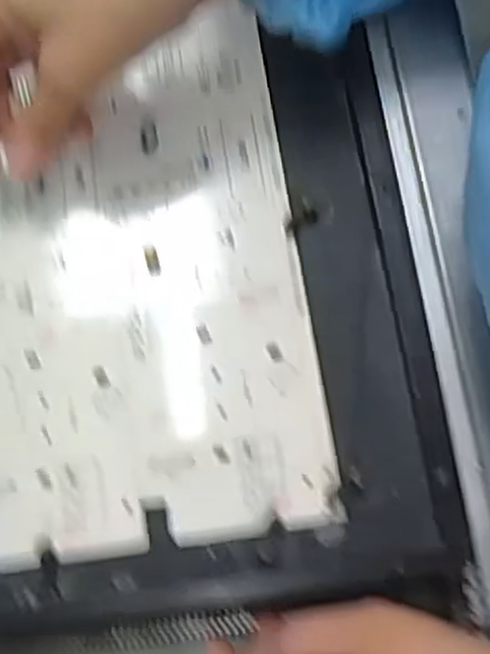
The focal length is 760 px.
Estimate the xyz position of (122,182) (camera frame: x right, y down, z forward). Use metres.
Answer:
(-0.061, -0.072, 0.382)

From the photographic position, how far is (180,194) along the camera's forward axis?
382 millimetres

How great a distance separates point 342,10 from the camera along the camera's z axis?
0.338 meters

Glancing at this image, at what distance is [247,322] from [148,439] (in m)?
0.071

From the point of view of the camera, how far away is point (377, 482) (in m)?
0.345

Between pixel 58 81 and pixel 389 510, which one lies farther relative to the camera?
pixel 389 510

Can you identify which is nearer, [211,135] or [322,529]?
[322,529]

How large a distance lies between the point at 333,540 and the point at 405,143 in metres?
0.187

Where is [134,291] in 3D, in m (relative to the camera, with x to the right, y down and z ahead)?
(-0.053, -0.017, 0.363)

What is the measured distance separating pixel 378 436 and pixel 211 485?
0.079 m

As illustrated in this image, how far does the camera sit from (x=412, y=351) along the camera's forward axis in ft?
1.179

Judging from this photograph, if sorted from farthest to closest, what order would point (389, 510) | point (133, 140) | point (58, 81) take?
1. point (133, 140)
2. point (389, 510)
3. point (58, 81)

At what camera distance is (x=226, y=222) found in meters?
0.375

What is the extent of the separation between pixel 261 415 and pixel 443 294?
102mm

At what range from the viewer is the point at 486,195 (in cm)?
26.0

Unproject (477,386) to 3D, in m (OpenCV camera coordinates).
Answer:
(0.103, 0.027, 0.349)

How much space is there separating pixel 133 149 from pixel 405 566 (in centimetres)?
23.4

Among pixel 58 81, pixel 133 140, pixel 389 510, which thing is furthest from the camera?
pixel 133 140

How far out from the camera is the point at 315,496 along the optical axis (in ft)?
1.129

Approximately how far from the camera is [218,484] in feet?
1.132

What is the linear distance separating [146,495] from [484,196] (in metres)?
0.189

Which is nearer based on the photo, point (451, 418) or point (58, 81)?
point (58, 81)

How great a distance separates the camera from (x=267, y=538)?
33.8 cm
